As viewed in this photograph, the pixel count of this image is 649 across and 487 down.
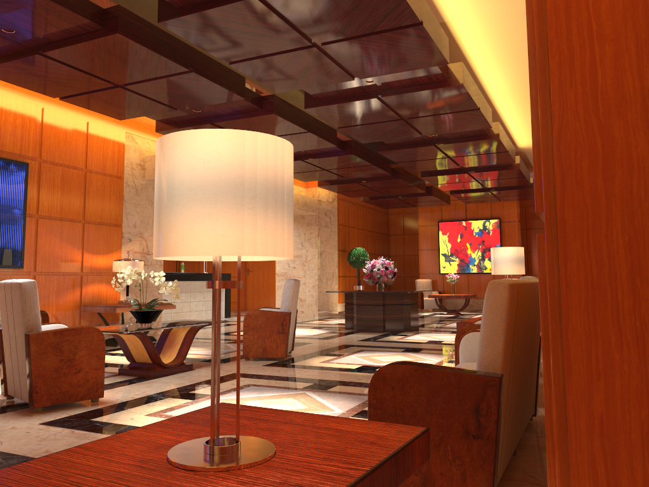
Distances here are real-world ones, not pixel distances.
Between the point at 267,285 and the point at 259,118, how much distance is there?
33.6ft

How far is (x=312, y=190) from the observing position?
15404mm

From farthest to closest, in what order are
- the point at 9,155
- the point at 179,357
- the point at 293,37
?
1. the point at 9,155
2. the point at 179,357
3. the point at 293,37

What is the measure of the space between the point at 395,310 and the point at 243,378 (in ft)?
17.4

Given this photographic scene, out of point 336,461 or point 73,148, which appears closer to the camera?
point 336,461

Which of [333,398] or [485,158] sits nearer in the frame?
[333,398]

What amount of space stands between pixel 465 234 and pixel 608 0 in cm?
1741

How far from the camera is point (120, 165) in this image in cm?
934

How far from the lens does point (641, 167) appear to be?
1.13 meters

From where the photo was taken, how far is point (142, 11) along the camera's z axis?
22.1 ft

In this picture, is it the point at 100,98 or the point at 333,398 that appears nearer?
the point at 333,398

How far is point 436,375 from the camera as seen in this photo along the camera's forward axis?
2291 mm

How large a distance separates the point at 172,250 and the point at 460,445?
1559mm

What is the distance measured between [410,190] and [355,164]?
12.3ft

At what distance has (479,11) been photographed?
6829 mm

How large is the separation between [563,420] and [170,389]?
4332mm

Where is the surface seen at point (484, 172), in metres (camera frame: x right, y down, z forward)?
(3.50, -1.07, 12.29)

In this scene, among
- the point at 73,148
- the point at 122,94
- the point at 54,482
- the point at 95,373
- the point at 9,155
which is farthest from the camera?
the point at 73,148

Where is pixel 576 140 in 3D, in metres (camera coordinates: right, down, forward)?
(0.53, -0.17, 1.19)

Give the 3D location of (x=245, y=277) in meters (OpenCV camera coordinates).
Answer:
(-2.53, 1.81, 18.00)

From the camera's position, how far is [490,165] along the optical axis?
12.1 metres

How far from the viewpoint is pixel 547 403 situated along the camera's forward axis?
1237mm

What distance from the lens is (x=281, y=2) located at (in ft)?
15.6
